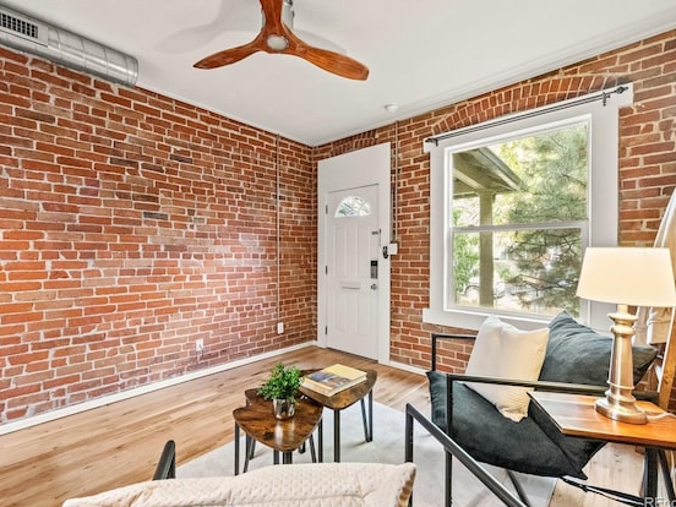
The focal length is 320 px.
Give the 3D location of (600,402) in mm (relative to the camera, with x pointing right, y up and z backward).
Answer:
(1037, -588, -1306)

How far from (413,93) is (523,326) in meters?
2.27

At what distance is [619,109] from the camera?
2307mm

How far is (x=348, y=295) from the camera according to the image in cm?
405

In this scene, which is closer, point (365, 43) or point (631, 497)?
point (631, 497)

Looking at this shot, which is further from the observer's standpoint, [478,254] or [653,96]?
[478,254]

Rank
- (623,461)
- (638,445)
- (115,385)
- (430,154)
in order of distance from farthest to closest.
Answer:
1. (430,154)
2. (115,385)
3. (623,461)
4. (638,445)

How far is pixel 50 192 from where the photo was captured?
235cm

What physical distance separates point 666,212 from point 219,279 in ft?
11.6

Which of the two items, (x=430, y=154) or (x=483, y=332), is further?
(x=430, y=154)

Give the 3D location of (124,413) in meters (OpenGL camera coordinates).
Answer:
(-1.66, -1.24, -2.49)

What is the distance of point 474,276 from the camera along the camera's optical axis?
122 inches

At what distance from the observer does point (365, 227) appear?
384 centimetres

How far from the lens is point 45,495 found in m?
1.65

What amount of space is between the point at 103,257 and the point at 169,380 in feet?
4.14

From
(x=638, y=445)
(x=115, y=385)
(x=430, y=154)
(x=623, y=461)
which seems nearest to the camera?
(x=638, y=445)

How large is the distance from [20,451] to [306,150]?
387 cm

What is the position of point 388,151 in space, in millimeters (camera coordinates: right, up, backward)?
(560, 1138, -3607)

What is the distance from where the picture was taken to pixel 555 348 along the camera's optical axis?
175 centimetres

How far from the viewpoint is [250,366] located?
354cm

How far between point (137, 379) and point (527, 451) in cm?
294

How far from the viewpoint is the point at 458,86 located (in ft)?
9.44

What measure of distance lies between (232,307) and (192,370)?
2.33 feet
